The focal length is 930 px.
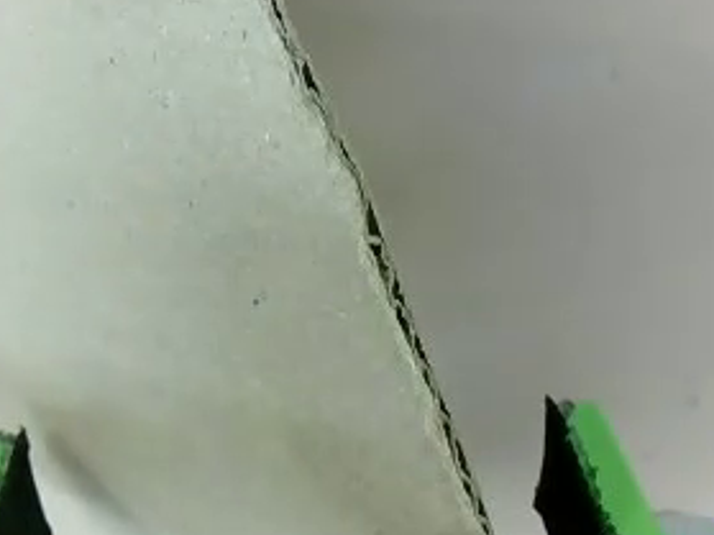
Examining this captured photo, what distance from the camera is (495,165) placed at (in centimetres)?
27.3

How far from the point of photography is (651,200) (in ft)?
0.930

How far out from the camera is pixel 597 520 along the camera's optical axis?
0.393ft

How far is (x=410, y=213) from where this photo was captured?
0.907ft

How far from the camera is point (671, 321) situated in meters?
0.301

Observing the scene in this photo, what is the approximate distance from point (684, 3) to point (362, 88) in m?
0.101

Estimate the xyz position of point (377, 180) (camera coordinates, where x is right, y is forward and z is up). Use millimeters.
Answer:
(6, 271, 25)

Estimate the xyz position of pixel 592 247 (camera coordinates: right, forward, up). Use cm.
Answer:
(7.4, 28.7, 0.6)

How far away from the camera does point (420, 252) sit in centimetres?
28.2

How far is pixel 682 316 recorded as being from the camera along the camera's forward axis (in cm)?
30.1

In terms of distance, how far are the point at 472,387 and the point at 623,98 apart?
0.342 ft

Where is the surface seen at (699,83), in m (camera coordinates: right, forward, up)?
(0.106, 0.270, 0.055)

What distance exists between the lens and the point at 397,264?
0.283 m

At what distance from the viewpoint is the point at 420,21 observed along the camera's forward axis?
0.832 ft
